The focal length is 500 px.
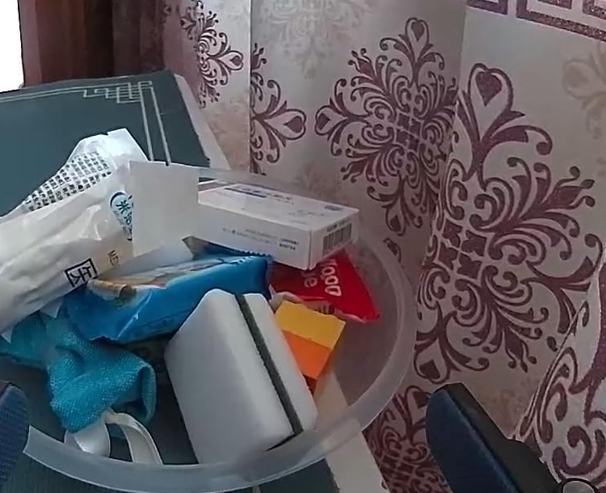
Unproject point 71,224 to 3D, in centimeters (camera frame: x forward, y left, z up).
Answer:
(17.9, 9.0, 0.9)

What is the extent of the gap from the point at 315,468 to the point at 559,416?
4.73 inches

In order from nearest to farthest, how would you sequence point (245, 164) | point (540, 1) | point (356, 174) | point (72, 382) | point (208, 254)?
point (540, 1) → point (72, 382) → point (208, 254) → point (356, 174) → point (245, 164)

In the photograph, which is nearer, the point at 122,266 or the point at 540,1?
the point at 540,1

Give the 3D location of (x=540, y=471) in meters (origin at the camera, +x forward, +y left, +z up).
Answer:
(0.077, -0.045, -0.040)

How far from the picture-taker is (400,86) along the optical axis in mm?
310

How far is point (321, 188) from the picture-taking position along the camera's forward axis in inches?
13.60

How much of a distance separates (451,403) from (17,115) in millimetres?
540

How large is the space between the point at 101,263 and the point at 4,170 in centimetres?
26.3

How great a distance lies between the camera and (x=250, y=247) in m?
0.246

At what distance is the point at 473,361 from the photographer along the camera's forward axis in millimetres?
222

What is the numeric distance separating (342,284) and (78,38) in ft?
2.977

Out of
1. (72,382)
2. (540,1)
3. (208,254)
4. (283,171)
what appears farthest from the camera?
(283,171)

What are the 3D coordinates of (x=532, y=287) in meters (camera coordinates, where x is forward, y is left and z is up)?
(0.190, -0.096, -0.017)

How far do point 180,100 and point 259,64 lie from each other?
0.258m

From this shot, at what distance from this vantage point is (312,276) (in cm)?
26.0

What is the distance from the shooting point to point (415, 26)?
28.3 centimetres

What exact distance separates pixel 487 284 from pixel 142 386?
0.145 metres

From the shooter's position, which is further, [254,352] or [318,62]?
[318,62]

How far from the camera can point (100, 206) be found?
7.26 inches

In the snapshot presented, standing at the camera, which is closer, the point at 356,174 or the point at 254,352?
the point at 254,352

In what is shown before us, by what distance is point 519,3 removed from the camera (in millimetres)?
143

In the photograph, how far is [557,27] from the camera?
0.458ft
